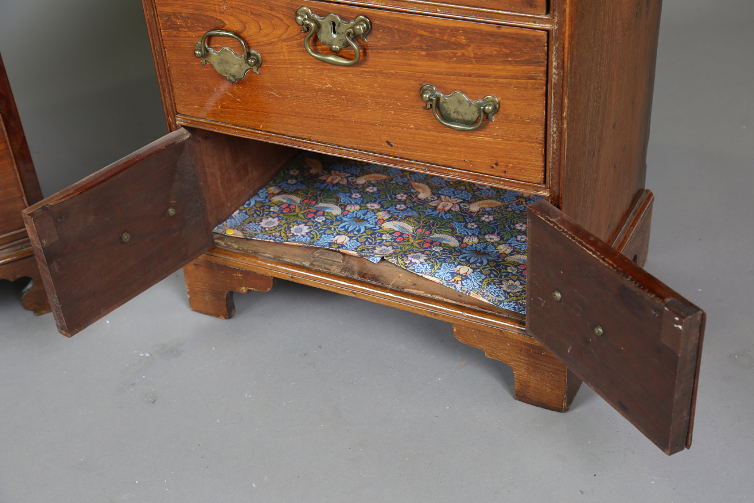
* **the floral lining paper at pixel (397, 223) depth (from camera):** 1.7 m
* **measured depth of the brass drawer handle at pixel (459, 108):** 1.4 m
* **the spot at pixel (411, 219) camera depth:** 1.7 m
* **depth at the spot at pixel (323, 404):** 1.6 m
* **the spot at pixel (272, 375) camera depth:** 1.7 m
